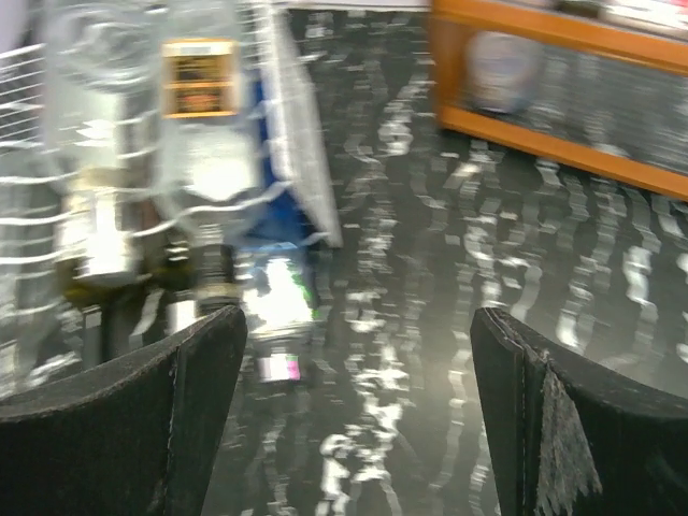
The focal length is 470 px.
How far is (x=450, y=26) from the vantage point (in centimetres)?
37.1

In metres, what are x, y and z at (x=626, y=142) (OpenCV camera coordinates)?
(0.280, -0.115, 0.439)

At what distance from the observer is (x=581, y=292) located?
0.40 metres

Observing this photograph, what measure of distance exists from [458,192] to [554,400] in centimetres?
40.1

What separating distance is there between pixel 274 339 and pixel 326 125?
260mm

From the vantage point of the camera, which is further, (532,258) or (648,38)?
(532,258)

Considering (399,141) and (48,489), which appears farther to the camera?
(399,141)

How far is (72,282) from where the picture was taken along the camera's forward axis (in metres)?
0.45

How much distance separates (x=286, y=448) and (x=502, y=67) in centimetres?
39.9

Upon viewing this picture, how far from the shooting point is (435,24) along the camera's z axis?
361 millimetres

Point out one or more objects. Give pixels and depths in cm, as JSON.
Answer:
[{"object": "amber-label bottle", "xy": [201, 119], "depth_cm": 33.8}]

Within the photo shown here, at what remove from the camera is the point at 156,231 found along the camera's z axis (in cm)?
43.1

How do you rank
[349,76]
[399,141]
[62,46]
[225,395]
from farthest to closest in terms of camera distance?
[349,76] > [399,141] > [62,46] > [225,395]

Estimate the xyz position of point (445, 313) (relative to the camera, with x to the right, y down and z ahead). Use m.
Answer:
(0.094, 0.051, 0.425)

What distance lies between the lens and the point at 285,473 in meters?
0.41

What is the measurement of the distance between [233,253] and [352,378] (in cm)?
16.9

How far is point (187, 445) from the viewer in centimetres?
10.8

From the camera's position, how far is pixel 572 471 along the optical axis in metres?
0.07
